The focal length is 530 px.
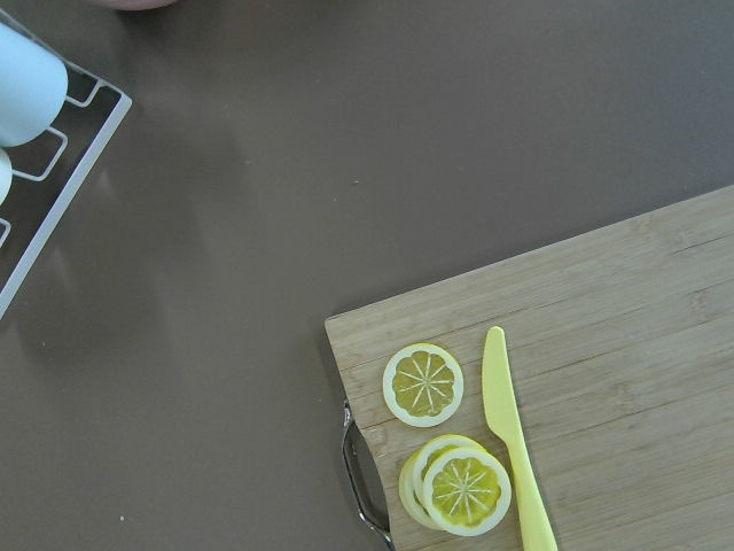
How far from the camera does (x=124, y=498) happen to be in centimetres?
39.4

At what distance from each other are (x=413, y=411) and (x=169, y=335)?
19.5cm

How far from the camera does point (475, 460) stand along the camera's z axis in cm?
33.9

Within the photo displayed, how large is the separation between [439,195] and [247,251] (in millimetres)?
154

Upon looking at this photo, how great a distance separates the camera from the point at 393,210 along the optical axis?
40.6 cm

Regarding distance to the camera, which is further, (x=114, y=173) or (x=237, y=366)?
(x=114, y=173)

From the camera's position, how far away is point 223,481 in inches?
15.33

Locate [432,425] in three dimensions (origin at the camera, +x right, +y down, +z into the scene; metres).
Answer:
(0.043, 0.097, 0.355)

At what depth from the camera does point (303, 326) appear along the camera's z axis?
15.74 inches

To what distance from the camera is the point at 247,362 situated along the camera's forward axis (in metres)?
0.400

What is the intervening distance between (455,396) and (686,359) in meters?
0.156

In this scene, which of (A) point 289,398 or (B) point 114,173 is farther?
(B) point 114,173

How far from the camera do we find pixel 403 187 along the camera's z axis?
1.339 ft

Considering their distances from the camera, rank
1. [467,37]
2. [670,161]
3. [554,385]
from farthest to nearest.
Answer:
[467,37], [670,161], [554,385]

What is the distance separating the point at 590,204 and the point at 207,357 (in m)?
0.307

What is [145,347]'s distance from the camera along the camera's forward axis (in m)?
0.409

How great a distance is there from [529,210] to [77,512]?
405 mm

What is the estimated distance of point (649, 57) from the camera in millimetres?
403

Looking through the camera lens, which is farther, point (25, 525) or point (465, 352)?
point (25, 525)

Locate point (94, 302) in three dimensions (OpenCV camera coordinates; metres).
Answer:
(-0.213, 0.019, 0.417)

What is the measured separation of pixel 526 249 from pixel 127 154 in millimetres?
323

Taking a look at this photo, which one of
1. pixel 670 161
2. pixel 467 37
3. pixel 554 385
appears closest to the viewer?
pixel 554 385

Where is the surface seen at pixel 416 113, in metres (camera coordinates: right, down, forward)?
(0.038, -0.129, 0.415)
